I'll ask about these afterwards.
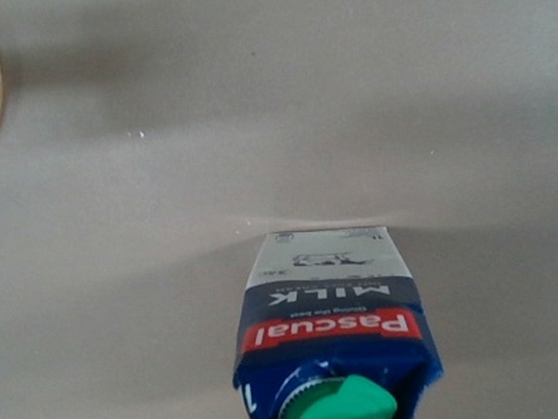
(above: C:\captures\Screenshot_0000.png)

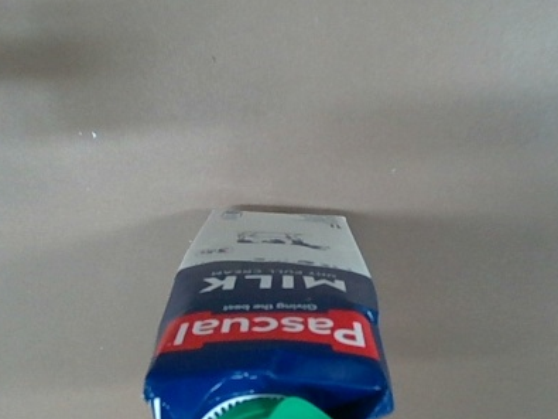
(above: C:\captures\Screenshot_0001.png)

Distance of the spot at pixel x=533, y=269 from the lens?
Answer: 329 mm
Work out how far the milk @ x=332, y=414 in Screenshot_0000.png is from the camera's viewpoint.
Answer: 149 mm
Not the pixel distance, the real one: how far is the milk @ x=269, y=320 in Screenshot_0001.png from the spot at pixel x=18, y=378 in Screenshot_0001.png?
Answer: 280 mm
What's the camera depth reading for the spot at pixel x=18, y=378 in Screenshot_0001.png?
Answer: 353 mm
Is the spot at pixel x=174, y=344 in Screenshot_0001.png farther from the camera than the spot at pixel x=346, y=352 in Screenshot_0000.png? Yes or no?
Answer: No
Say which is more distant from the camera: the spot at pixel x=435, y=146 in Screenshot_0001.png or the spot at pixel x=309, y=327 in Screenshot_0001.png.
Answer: The spot at pixel x=435, y=146 in Screenshot_0001.png
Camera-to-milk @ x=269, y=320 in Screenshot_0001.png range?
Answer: 143 mm
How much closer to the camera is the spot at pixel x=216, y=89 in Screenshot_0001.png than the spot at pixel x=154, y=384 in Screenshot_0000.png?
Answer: 50 mm
